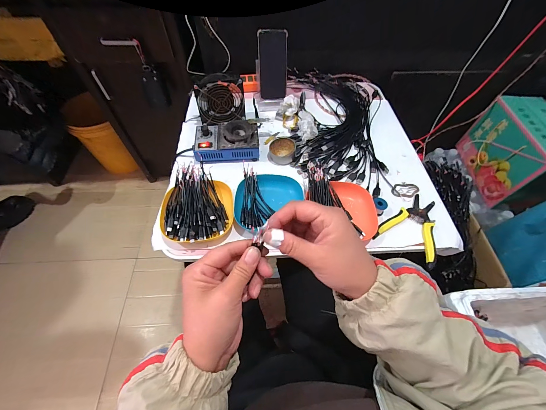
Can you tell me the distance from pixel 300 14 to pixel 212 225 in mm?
661

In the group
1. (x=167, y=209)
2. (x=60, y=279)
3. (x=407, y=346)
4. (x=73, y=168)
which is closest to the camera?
(x=407, y=346)

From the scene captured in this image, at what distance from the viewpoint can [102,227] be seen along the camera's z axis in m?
1.050

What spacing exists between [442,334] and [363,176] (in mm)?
393

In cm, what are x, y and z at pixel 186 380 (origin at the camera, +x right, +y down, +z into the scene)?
(-7.4, 15.0, 20.9)

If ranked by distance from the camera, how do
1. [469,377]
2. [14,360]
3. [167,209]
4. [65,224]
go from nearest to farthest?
[469,377] < [167,209] < [14,360] < [65,224]

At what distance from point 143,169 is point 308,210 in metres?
1.087

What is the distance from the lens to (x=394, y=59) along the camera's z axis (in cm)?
79.9

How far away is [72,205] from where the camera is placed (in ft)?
3.693

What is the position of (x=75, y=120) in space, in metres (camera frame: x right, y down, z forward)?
(-0.824, -0.353, 1.021)

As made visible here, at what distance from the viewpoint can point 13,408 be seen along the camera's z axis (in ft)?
2.328

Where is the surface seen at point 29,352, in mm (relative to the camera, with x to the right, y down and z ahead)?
(-800, 485, 805)

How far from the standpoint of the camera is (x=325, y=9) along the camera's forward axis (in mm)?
715

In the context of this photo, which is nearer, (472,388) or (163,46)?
(472,388)

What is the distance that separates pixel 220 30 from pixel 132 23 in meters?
0.222

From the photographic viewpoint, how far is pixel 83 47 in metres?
0.686

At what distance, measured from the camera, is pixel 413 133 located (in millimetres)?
916

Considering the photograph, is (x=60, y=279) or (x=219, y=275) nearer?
(x=219, y=275)

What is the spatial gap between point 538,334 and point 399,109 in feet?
2.501

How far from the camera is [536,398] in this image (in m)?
0.218

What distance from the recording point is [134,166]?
4.032ft

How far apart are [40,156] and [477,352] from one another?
1280mm

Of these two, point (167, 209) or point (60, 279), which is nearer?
point (167, 209)
